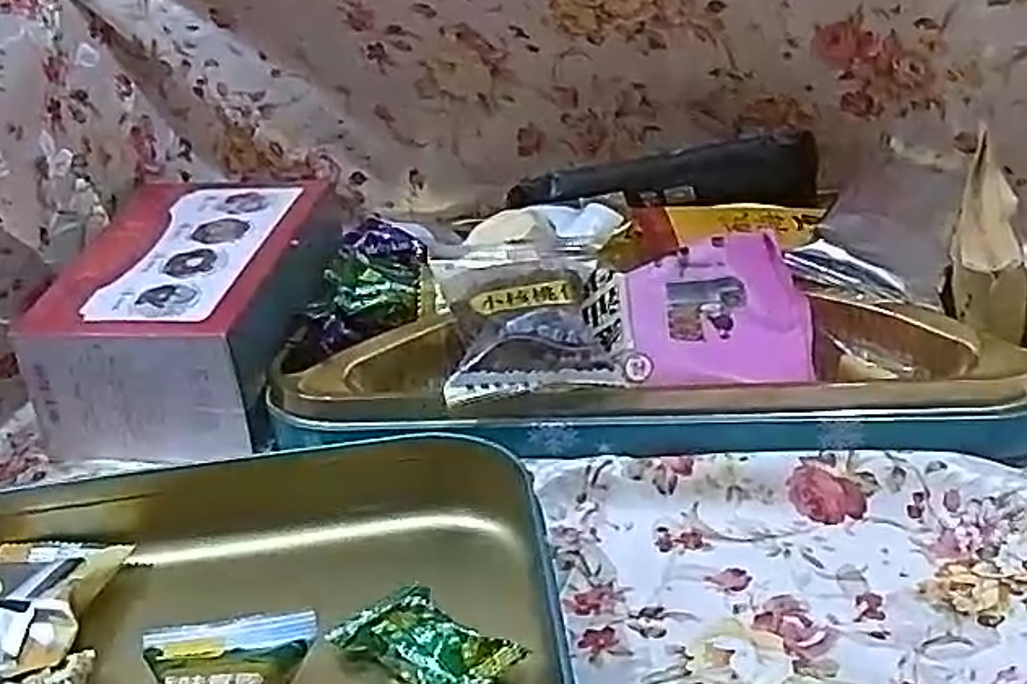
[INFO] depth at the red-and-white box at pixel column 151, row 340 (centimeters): 45.4
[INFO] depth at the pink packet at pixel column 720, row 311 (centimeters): 43.1
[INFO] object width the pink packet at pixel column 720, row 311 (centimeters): 6.8
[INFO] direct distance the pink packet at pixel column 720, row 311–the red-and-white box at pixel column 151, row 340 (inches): 8.4
